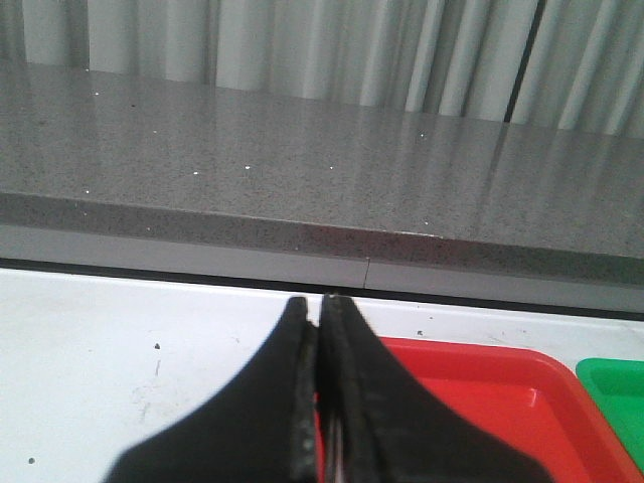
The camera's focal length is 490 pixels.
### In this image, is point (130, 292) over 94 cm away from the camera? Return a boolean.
false

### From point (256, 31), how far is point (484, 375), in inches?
It's about 34.8 in.

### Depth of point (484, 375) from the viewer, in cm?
Close to 49.3 cm.

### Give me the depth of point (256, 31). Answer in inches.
Approximately 43.1 in.

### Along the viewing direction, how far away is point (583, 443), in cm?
42.4 cm from the camera.

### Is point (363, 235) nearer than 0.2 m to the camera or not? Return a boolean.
false

